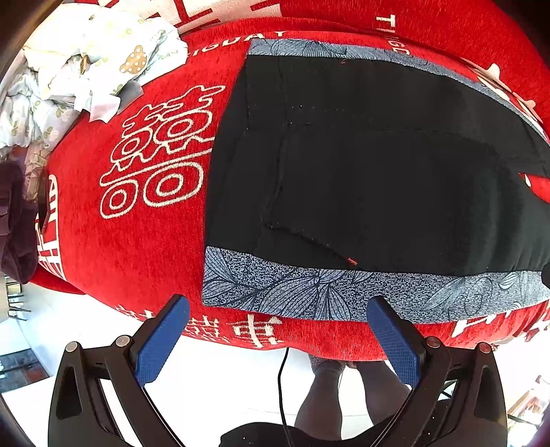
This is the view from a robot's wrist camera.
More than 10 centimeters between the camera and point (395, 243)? Yep
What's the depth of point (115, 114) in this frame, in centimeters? 22.6 centimeters
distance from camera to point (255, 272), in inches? 6.8 inches
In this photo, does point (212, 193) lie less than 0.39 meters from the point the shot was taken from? Yep
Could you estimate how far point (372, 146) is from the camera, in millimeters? 171 millimeters
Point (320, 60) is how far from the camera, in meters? 0.197 meters
